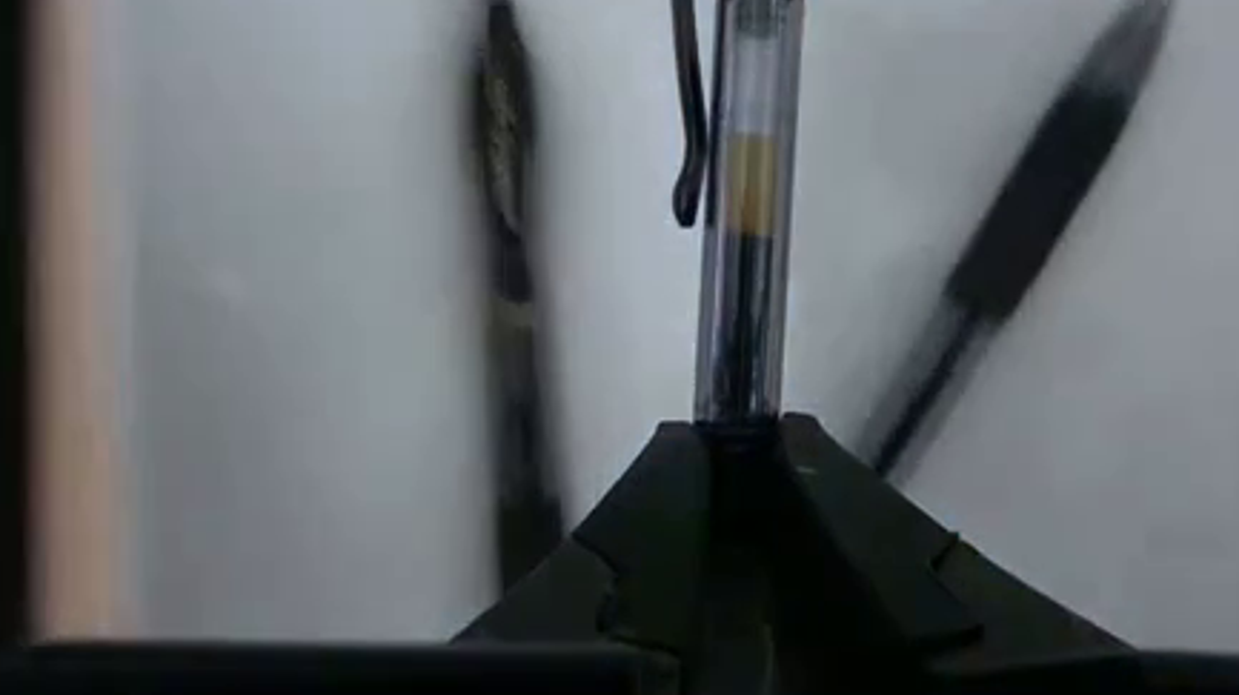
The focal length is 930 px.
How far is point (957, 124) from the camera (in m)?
0.153
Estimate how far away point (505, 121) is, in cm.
17.5
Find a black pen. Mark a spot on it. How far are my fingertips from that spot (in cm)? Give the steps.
Where the fingertips would meet: pixel (735, 461), depth ≈ 11.0 cm
Black pen: pixel (1057, 167), depth ≈ 14.8 cm
Forward = object depth - fingertip depth = 14.8 - 11.0 = 3.8 cm
Right of the fingertips ≈ 5.5 cm
Down from the fingertips ≈ -4.0 cm
Straight-line distance = √(forward² + right² + down²) = √(3.8² + 5.5² + (-4.0)²) = 7.8 cm
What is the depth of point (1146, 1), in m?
0.146
